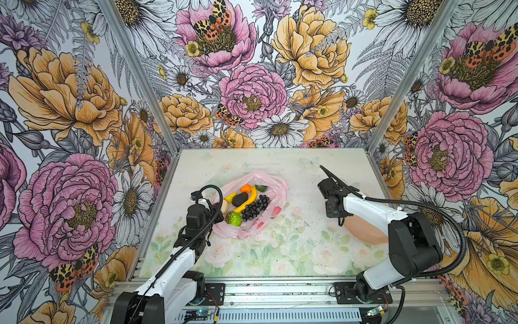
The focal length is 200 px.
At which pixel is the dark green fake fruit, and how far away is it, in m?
(262, 188), 1.011 m
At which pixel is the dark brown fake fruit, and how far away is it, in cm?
(239, 199), 96.5 cm
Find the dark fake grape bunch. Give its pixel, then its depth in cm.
(251, 211), 93.0 cm
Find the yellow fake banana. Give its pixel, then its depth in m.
(254, 192), 1.012 m
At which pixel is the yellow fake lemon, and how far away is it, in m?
(229, 199), 0.964 m
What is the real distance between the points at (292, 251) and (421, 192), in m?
0.61
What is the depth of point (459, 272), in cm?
71.4
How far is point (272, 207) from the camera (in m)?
0.93
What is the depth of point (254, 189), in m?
1.03
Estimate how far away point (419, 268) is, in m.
0.45
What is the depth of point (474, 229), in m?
0.66
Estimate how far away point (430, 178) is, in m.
0.83
